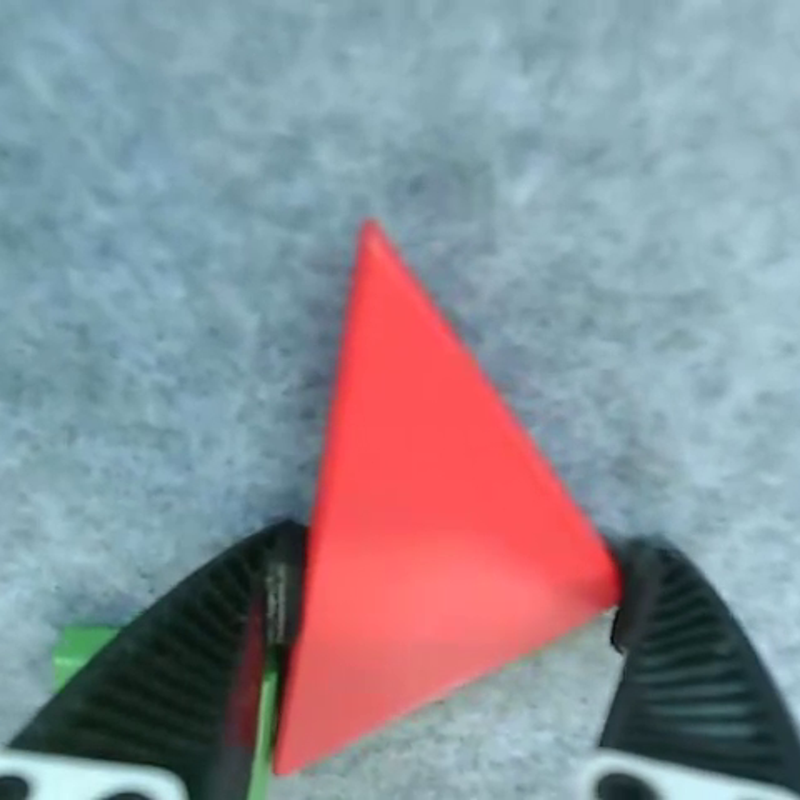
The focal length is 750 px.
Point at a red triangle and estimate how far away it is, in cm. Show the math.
Pixel: (455, 559)
Endpoints: (316, 496), (603, 543)
Size in the image = √((603 - 316)² + (543 - 496)²) = 291 px
Real size ≈ 4.0 cm
Depth = focal length × real size / size in the image = 750 × 4.0 / 291 = 10.3 cm
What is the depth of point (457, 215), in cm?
9.1
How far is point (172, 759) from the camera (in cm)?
7.8
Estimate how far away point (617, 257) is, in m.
0.093
